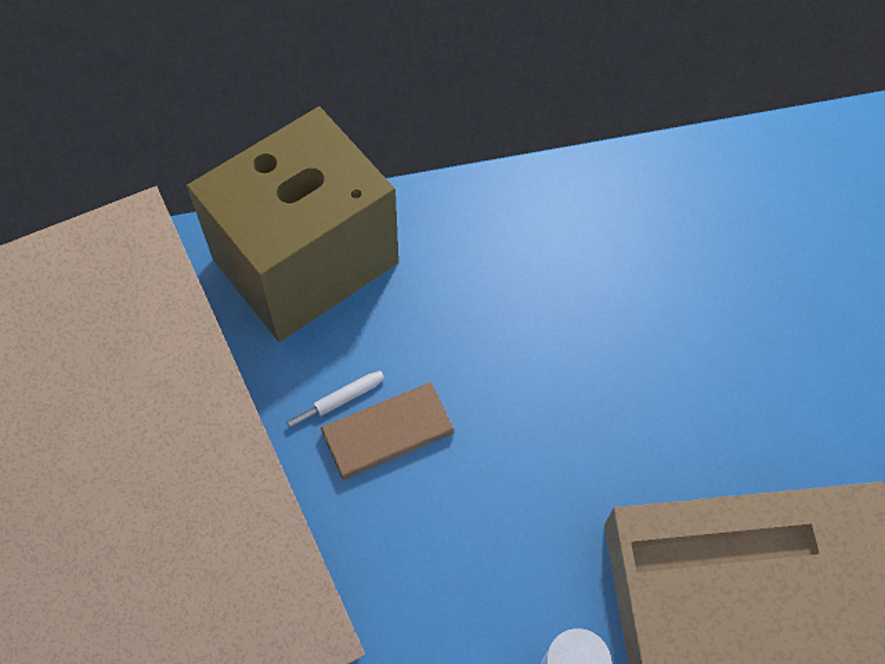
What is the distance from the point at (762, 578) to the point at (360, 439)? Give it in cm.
21.7 cm
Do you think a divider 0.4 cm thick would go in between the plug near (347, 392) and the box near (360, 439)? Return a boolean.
true
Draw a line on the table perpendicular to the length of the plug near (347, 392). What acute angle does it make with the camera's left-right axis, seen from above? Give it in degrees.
58 degrees
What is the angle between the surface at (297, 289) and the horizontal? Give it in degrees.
90 degrees
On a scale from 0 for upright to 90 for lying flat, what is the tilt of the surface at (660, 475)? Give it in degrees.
90 degrees
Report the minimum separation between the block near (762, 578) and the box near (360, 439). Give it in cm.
9.4 cm
